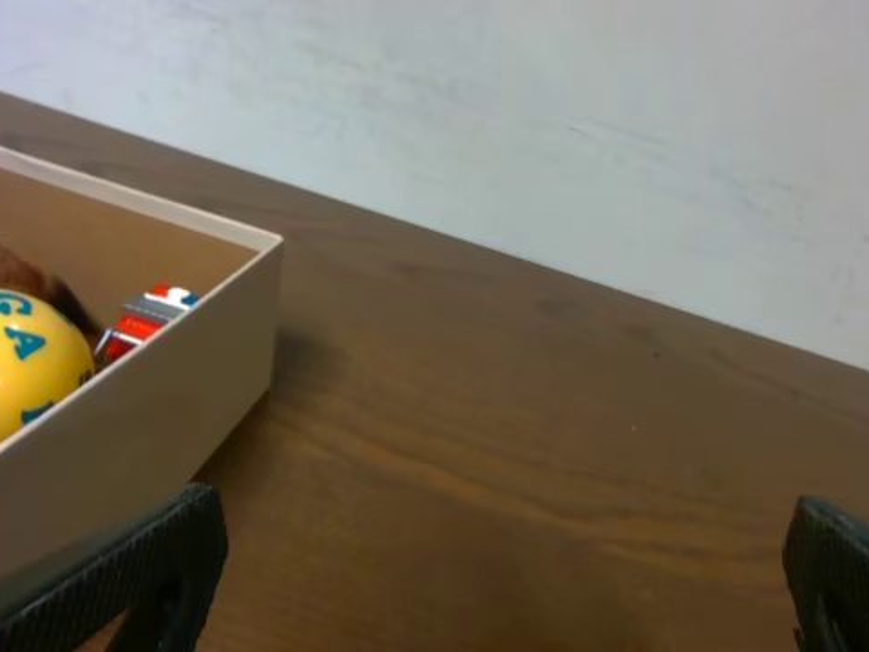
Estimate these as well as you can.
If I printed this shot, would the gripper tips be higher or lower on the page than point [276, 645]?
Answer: higher
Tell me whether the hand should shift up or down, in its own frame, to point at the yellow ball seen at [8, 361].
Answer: down
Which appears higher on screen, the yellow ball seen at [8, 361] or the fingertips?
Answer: the yellow ball seen at [8, 361]
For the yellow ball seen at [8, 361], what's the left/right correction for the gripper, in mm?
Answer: left 162
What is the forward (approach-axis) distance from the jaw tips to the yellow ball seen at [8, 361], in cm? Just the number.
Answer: 9.7
